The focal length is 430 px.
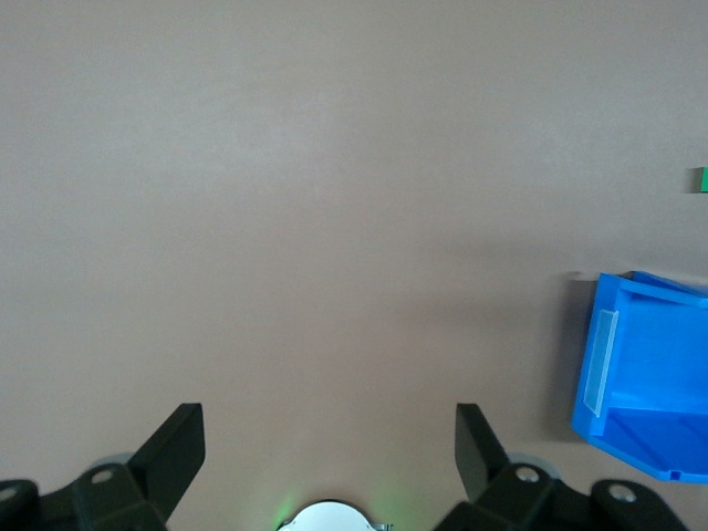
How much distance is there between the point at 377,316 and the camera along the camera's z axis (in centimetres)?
66.2

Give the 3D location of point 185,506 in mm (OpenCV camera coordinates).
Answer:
(-301, 413, 744)

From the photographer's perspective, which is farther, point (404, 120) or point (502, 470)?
point (404, 120)

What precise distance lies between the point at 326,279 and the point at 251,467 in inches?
13.94

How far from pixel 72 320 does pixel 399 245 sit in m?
0.537

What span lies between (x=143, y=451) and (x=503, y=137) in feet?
1.975

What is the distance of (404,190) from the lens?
24.53 inches

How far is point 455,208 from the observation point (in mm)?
625

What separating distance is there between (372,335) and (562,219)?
0.330 metres

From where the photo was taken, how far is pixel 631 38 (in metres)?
0.570

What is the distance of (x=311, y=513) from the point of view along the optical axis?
723 mm

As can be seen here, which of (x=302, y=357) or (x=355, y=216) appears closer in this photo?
(x=355, y=216)

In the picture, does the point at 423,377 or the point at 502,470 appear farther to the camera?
the point at 423,377

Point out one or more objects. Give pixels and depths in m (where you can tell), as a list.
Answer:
- green cube (705, 179)
- blue bin (647, 377): 0.655 m

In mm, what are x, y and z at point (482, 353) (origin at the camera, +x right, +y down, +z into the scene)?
(196, 130, 667)

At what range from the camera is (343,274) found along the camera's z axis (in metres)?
0.651

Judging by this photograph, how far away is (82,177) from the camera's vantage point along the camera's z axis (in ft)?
2.095

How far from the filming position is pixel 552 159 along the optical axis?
60.6 centimetres
